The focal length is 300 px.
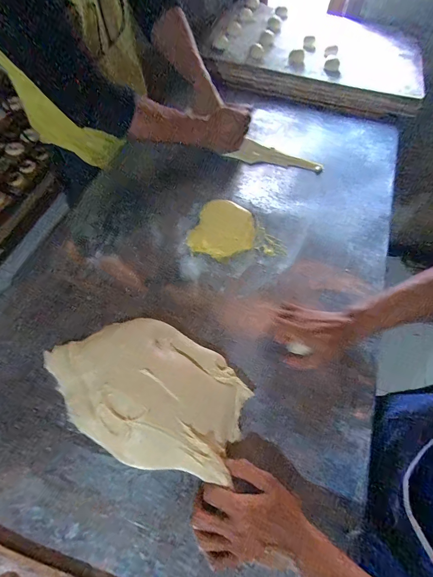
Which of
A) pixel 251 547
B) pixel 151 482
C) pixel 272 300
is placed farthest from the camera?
pixel 272 300

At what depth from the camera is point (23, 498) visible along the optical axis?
38.1 centimetres

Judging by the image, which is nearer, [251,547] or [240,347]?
[251,547]

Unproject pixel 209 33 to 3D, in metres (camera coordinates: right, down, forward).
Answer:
(-0.021, -0.744, 0.884)

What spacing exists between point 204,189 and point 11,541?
625 millimetres

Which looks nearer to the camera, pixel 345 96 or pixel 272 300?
pixel 272 300

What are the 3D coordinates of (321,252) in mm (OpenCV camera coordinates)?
(204, -70, 588)

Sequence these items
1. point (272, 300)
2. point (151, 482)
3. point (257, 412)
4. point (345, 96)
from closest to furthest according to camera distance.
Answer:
point (151, 482) → point (257, 412) → point (272, 300) → point (345, 96)

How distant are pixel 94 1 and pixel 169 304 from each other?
593mm

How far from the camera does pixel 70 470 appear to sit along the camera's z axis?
401 millimetres

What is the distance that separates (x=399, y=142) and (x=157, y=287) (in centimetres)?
74.2

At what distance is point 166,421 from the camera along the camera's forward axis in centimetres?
38.7

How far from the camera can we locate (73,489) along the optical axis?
1.285 feet

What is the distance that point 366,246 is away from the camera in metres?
0.594

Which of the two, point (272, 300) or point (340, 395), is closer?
point (340, 395)

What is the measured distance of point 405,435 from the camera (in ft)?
1.347

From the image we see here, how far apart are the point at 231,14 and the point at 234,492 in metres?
1.406

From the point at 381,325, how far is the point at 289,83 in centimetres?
81.9

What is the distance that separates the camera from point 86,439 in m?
0.416

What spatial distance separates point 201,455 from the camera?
378 millimetres

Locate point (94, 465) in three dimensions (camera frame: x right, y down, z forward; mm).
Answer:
(-163, 237, 404)

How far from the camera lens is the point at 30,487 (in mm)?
388

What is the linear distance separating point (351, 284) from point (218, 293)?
0.794 ft
